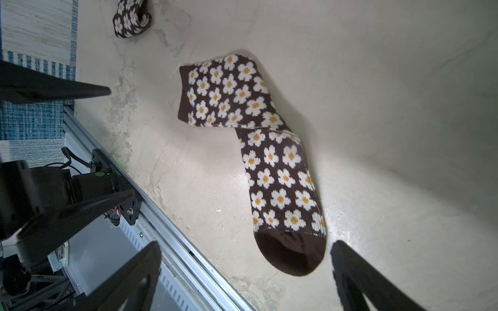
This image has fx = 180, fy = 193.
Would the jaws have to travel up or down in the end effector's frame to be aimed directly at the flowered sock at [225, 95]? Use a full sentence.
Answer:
To aim directly at the flowered sock at [225, 95], the end effector must shift, in its own frame, up.
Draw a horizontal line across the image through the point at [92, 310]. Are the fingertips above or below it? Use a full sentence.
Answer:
In the image, the fingertips are above the point at [92, 310].
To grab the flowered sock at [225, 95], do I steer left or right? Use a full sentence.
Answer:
With the gripper as reference, the flowered sock at [225, 95] sits to the left.
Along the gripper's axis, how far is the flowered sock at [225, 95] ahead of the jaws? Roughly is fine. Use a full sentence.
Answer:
The gripper's remaining advance to be level with the flowered sock at [225, 95] is 16 cm.
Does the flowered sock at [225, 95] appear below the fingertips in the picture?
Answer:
No.
